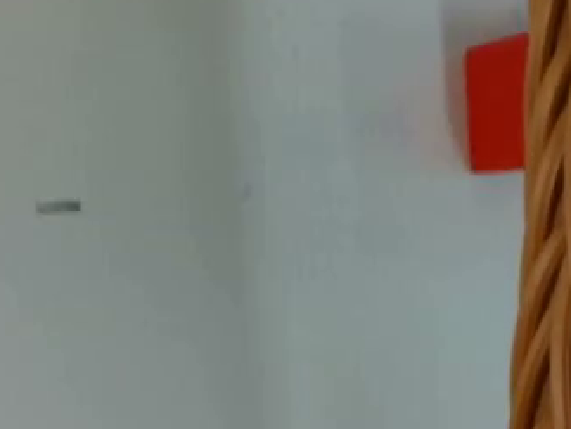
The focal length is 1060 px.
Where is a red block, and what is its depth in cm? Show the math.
Pixel: (494, 64)
Endpoints: (496, 40), (496, 170)
Size in the image = 170 - 40 = 130 px
Real size ≈ 4.7 cm
Distance from the camera = focal length · real size / size in the image = 1060 · 4.7 / 130 = 38.3 cm
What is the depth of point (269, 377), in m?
0.362
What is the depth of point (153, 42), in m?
0.334
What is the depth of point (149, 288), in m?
0.337
